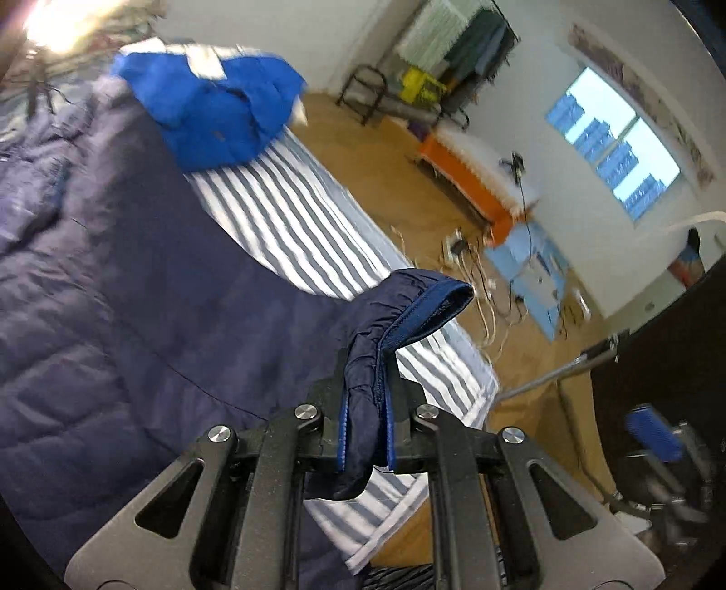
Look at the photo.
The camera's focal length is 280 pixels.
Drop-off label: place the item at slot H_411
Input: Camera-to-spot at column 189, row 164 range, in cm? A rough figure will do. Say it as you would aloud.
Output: Twenty-seven centimetres.
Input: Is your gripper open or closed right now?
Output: Closed on dark fabric
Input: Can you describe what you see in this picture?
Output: A gripper is pinching part of a dark padded fabric item spread over a striped bed or mat, with a bright blue bundle of fabric nearby and a room with a window and cables on the floor beyond.
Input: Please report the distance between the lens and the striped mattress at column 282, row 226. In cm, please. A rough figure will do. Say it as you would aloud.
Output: Thirty-one centimetres.
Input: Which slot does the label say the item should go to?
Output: The item should go to slot H_411.
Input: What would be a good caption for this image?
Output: A gripper holds the edge of a dark padded garment or cover above a striped surface.
